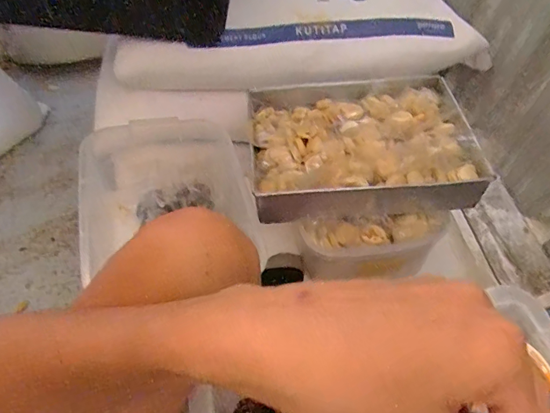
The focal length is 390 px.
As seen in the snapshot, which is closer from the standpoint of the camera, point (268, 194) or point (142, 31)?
point (268, 194)

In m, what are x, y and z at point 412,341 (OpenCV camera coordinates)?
(0.045, 0.044, 0.128)

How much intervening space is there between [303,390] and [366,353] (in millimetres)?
24

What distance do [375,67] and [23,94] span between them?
85.4 cm

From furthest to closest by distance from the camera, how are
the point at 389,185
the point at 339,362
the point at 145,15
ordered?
1. the point at 145,15
2. the point at 389,185
3. the point at 339,362

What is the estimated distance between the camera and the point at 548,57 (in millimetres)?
666

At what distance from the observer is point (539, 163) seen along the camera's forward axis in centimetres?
71.3

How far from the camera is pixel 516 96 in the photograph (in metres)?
0.741

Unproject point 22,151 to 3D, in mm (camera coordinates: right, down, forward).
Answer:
(-645, -139, 997)

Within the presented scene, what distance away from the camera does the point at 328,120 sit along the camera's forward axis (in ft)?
2.163

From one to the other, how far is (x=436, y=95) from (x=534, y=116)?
202 mm

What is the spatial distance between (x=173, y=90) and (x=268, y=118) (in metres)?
0.219

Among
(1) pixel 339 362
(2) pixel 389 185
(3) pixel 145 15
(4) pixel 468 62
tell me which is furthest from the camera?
(4) pixel 468 62

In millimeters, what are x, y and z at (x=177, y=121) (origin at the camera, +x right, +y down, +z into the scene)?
(-165, -143, 660)

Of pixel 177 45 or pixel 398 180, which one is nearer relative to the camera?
pixel 398 180

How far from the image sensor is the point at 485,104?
0.821 m

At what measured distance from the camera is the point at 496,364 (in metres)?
0.124

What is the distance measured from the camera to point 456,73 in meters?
0.914

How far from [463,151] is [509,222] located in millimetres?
249

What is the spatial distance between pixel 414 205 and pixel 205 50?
448mm

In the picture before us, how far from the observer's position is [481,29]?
79.8 centimetres

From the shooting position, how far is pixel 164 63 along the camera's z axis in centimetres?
68.7

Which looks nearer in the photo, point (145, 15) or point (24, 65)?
point (145, 15)
